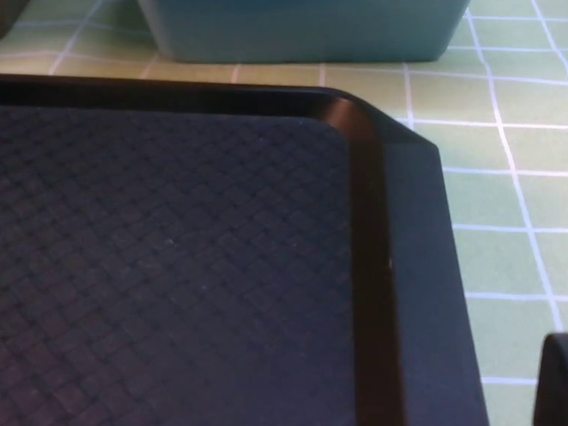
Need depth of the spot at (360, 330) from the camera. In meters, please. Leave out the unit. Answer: 0.256
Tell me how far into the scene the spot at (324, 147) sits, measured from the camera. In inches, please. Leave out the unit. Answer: 13.2
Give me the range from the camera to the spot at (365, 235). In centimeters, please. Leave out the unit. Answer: 28.8
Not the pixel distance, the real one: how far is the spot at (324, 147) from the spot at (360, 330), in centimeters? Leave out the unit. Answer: 11.1
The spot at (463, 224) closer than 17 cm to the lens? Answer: no
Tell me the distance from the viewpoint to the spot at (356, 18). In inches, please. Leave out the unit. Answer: 14.4
